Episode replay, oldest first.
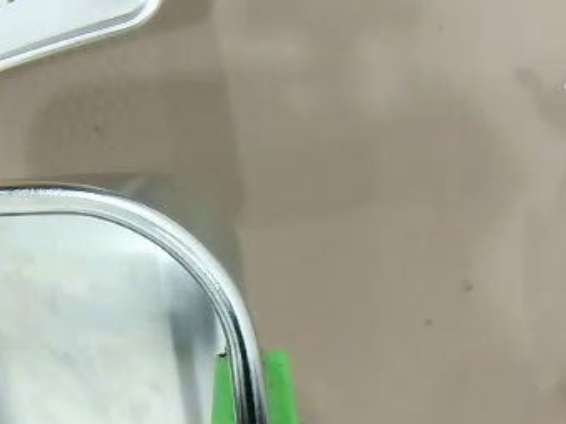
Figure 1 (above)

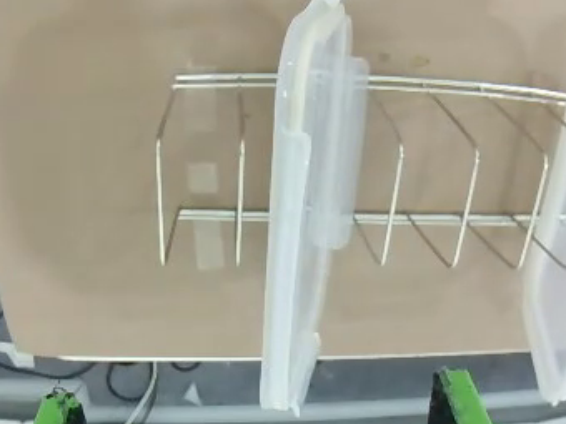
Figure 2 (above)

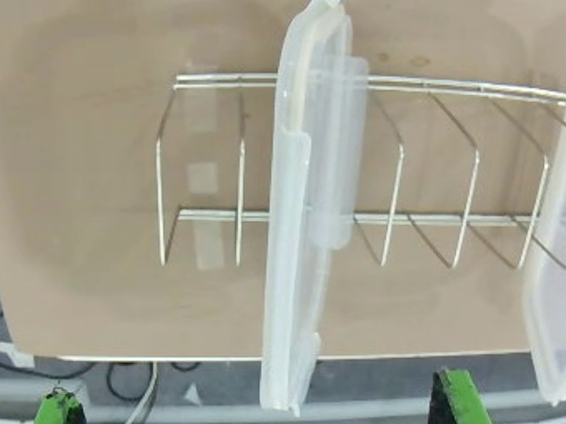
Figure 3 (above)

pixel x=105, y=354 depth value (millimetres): 433
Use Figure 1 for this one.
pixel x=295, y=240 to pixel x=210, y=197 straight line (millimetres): 46
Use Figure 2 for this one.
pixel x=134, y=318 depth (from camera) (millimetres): 420
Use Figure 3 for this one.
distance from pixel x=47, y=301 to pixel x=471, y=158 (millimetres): 311
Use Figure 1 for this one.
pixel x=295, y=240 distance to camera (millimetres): 289
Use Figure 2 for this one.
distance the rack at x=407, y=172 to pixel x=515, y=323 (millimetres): 161
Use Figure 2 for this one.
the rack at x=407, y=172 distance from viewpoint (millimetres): 384
